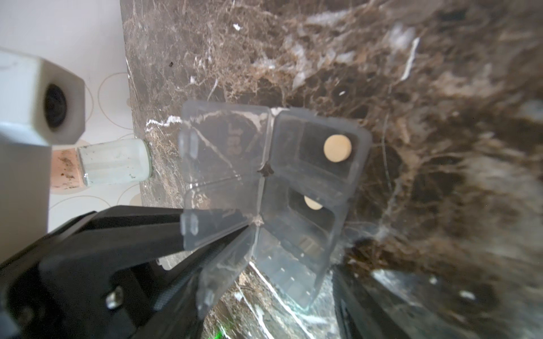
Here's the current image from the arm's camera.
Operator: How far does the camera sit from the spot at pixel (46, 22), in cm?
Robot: approx. 28 cm
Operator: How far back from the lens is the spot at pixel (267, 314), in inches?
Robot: approx. 6 in
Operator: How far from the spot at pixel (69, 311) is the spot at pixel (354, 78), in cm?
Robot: approx. 14 cm
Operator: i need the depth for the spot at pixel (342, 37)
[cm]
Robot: approx. 8 cm
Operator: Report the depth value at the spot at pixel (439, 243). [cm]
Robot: approx. 7 cm
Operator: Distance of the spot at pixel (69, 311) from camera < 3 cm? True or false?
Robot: false
